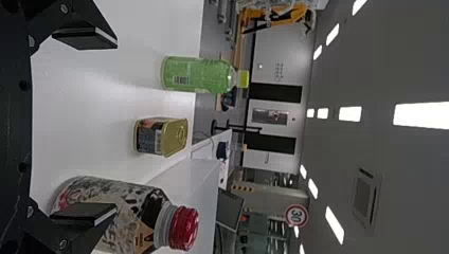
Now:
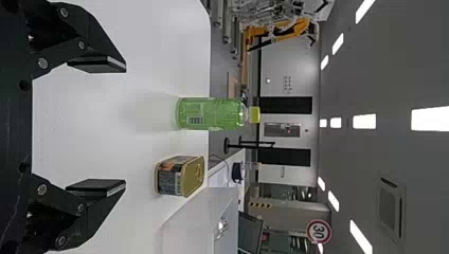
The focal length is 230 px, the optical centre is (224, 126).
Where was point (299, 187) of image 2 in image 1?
[281, 174]
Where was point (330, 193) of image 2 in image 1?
[311, 180]
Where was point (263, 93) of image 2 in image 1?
[254, 79]
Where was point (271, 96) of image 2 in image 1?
[262, 83]
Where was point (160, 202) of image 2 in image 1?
[139, 161]
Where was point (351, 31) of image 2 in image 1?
[346, 22]
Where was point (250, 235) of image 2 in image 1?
[230, 211]
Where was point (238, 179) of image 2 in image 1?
[223, 158]
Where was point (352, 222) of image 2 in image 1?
[328, 208]
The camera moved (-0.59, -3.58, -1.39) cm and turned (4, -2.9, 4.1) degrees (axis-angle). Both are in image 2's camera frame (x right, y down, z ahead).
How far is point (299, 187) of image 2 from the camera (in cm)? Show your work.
In image 1: (281, 174)
Lens distortion: small
Corrected for the turn = (281, 174) rotated by (-4, 2.9, -4.1) degrees = (299, 187)
Shift in x = 299 − 299 = 0 px, too small to triangulate
Depth ≈ 963.1 cm
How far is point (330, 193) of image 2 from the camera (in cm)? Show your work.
In image 1: (311, 180)
Lens distortion: small
Corrected for the turn = (311, 180) rotated by (-4, 2.9, -4.1) degrees = (331, 192)
Shift in x = 331 − 330 = 1 px, too small to triangulate
Depth ≈ 713.0 cm
